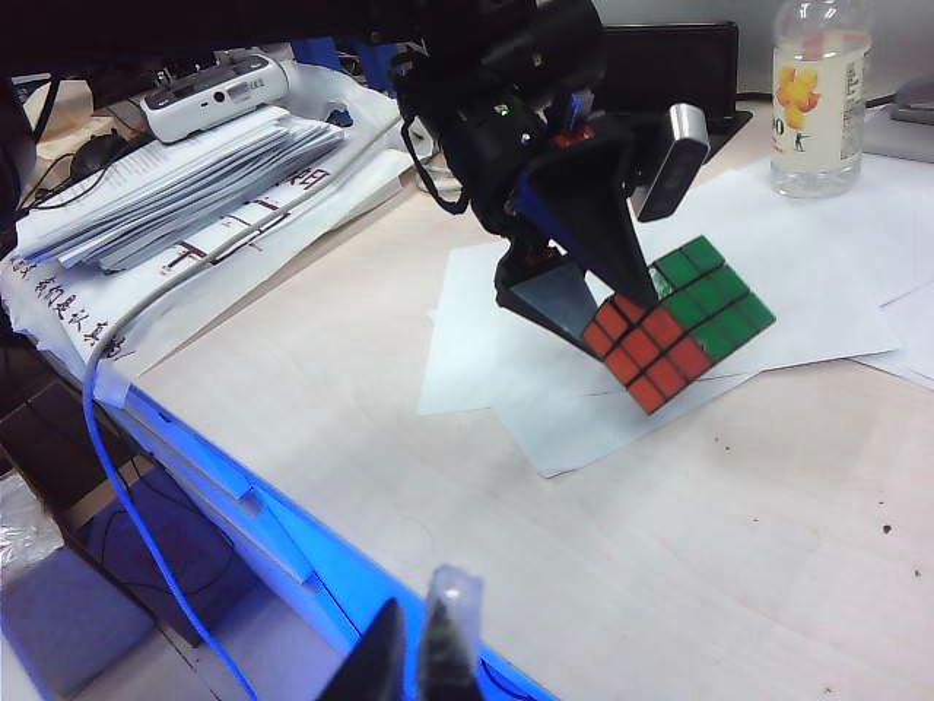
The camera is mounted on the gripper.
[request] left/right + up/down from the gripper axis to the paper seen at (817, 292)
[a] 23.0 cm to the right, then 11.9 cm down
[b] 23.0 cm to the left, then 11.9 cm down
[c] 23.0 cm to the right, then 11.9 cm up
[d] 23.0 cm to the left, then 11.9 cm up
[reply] [a] 23.0 cm to the right, then 11.9 cm down
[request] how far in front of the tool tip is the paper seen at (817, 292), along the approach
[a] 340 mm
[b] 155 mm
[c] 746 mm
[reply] [a] 340 mm
